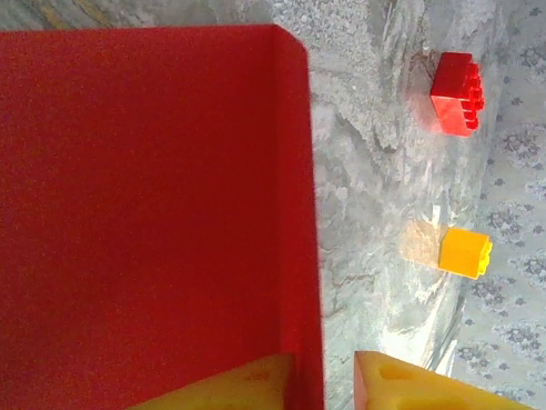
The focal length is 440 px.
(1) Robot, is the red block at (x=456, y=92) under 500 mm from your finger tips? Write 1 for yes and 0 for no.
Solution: 1
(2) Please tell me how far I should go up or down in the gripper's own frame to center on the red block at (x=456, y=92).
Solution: 21 mm up
